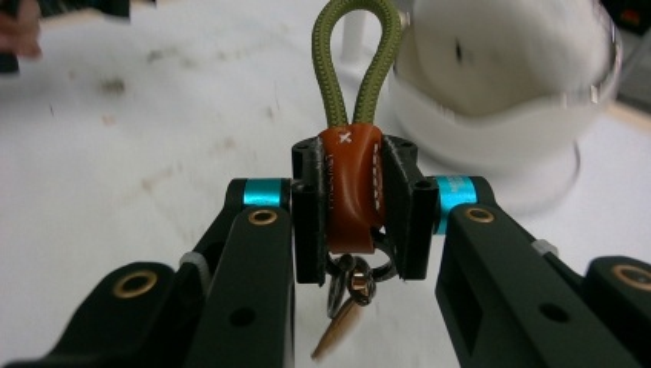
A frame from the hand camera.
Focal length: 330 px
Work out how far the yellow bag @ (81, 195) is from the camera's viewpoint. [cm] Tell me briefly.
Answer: I don't see any yellow bag in this image.
Check whether the camera can see a white egg-shaped holder. Yes or no?
Answer: yes
depth from camera for pixel (303, 249)
[cm] Tell me briefly.
Answer: It's about 9.2 cm away.
